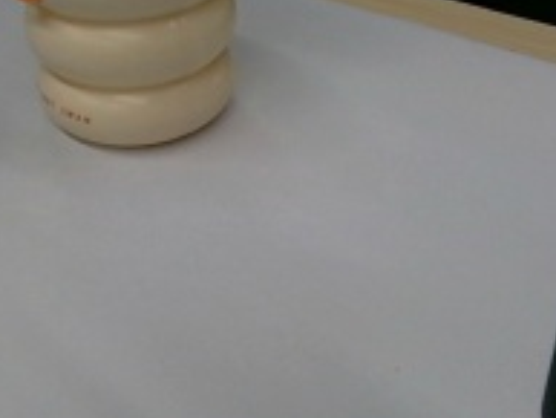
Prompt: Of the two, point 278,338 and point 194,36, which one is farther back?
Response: Between point 278,338 and point 194,36, the one lying at greater depth is point 194,36.

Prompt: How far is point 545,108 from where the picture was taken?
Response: The distance from the camera to point 545,108 comes out to 35.5 cm.

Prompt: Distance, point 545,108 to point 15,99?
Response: A string stretched from point 545,108 to point 15,99 would measure 28.5 cm.

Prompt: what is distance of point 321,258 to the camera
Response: The image puts point 321,258 at a depth of 26.0 cm.

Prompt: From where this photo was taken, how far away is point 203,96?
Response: The distance from the camera to point 203,96 comes out to 30.4 cm.

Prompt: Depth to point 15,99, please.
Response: Point 15,99 is at a depth of 33.9 cm.

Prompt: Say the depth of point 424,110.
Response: Point 424,110 has a depth from the camera of 34.7 cm.

